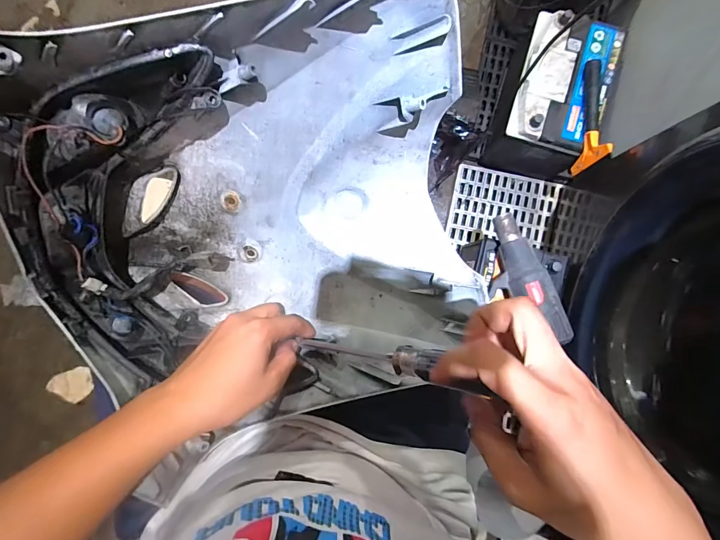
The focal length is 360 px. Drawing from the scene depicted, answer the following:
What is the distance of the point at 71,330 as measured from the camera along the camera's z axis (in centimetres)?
38.5

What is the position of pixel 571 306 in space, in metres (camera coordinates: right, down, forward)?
(0.365, 0.062, 0.604)

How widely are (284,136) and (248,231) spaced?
0.12m

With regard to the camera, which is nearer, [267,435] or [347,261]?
[347,261]

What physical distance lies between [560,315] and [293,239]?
437mm

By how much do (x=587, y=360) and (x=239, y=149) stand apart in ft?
1.90

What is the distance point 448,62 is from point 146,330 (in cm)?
40.0

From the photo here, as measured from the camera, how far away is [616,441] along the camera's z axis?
18.8 centimetres

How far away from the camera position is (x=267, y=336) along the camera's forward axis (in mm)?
332

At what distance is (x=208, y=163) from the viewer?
0.39 m

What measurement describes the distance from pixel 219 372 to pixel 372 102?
0.27 metres

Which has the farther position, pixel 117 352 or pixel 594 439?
pixel 117 352

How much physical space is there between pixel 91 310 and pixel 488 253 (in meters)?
0.58

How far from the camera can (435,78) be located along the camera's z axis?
0.922 feet

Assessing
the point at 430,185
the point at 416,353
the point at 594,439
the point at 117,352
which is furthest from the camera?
the point at 430,185

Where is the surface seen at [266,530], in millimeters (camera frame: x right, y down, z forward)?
(-69, 195, 277)

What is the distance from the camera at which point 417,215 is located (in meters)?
0.38

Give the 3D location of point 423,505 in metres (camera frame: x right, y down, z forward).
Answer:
(0.073, 0.266, 0.411)

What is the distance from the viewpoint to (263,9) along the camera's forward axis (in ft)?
0.83

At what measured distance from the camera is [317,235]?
1.311 feet

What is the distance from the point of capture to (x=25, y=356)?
91.1cm

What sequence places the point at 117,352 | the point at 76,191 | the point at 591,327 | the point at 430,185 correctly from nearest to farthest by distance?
1. the point at 76,191
2. the point at 117,352
3. the point at 591,327
4. the point at 430,185
